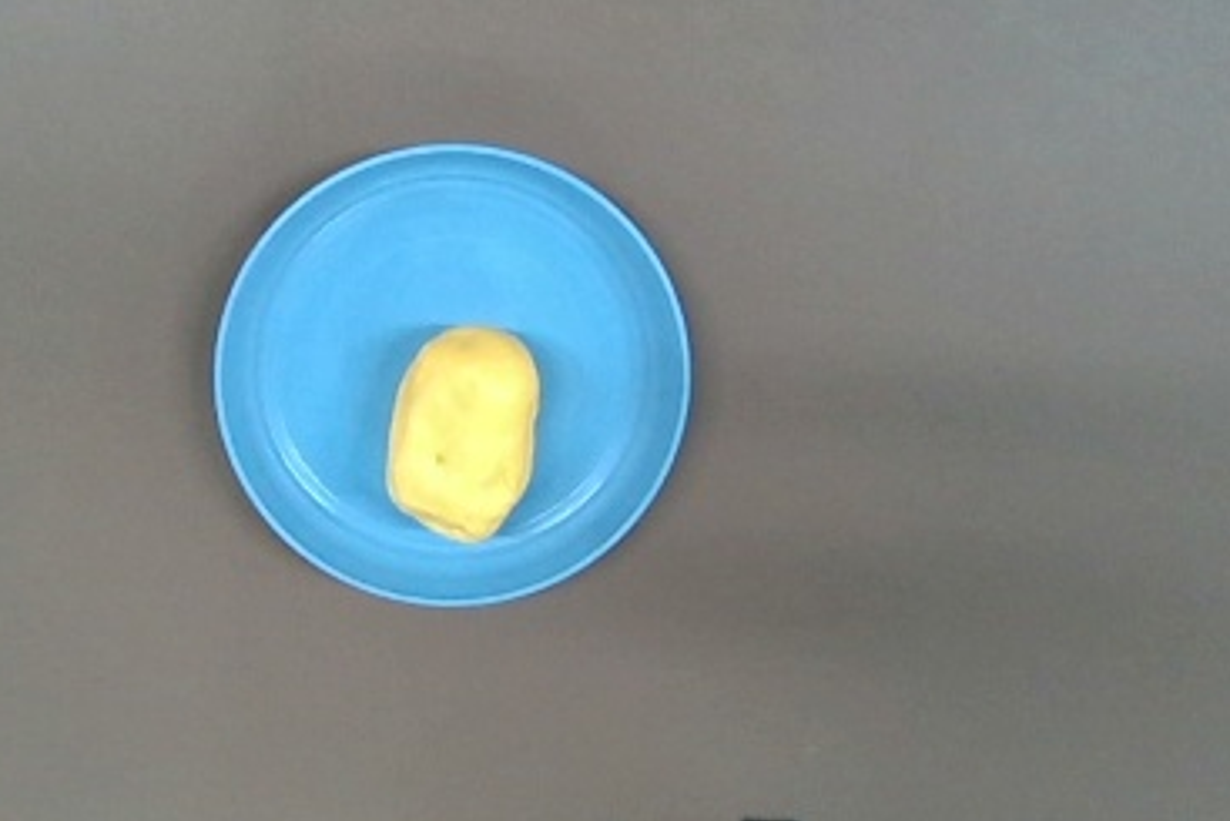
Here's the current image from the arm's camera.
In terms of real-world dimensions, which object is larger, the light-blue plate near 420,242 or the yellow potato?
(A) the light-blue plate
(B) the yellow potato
(A)
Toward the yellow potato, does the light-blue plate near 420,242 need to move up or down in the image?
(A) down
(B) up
(A)
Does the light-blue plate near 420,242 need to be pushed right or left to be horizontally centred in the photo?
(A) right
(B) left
(A)
